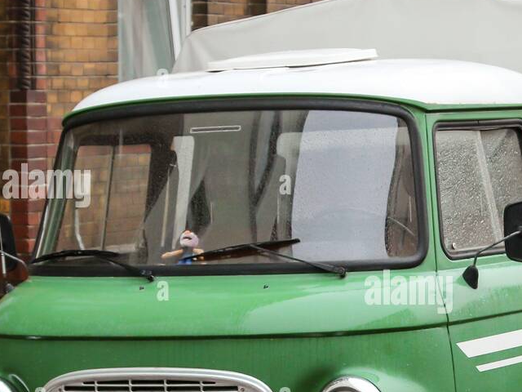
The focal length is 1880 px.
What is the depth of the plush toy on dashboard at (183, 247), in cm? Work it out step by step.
Edge pixels: (193, 231), (166, 261)
Physical size ≈ 14.9 cm
Apparent size = √((193 - 166)² + (261 - 231)²) = 40 px
Distance from the camera = focal length · physical size / apparent size = 1880 · 14.9 / 40 = 700.3 cm
